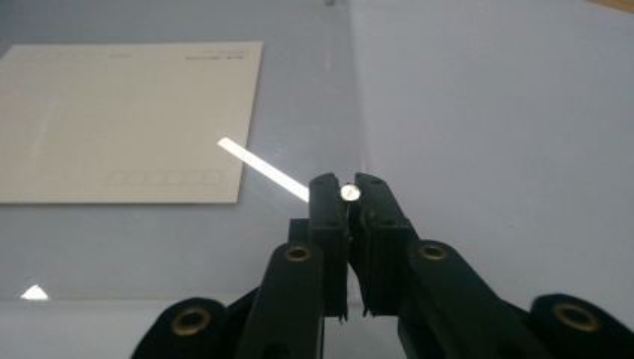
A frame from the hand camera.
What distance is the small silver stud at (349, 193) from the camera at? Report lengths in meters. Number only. 0.098
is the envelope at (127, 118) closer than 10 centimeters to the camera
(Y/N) N
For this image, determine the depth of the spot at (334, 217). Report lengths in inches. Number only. 3.3
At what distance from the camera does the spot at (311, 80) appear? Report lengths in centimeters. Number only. 21.6
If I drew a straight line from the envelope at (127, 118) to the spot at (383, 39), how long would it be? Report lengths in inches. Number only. 7.2
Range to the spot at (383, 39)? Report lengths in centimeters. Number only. 23.8
